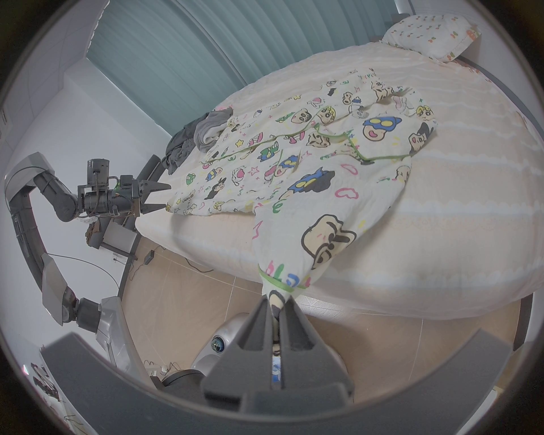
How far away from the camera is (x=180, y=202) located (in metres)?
0.40

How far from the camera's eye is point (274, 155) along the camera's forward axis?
25.5 cm

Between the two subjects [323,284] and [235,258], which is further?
[235,258]

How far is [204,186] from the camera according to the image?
360mm

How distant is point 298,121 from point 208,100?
1943 mm

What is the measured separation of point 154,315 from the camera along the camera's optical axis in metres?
0.89

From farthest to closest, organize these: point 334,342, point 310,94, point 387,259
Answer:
point 334,342 → point 310,94 → point 387,259

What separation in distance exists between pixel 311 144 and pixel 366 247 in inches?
6.80

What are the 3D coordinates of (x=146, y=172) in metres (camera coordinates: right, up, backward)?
(-1.942, 0.711, -1.781)

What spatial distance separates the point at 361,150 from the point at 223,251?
25.6 cm

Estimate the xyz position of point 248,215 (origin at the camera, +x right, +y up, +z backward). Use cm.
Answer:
(-3.7, 0.4, -22.8)

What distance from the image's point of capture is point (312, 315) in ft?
1.50

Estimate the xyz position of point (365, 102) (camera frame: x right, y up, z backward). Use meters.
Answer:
(0.174, 0.214, -0.196)

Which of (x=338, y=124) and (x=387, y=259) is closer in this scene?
(x=387, y=259)

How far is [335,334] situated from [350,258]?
1.482 feet

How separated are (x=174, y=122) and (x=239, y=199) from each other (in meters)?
2.58

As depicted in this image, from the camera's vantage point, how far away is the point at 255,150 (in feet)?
1.00

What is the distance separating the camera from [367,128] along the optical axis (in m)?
0.15

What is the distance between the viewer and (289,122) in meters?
0.30

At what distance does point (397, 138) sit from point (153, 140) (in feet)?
9.58

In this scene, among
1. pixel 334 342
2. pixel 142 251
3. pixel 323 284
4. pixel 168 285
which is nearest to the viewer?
pixel 323 284

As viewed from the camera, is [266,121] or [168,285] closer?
[266,121]

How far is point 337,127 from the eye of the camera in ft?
0.71
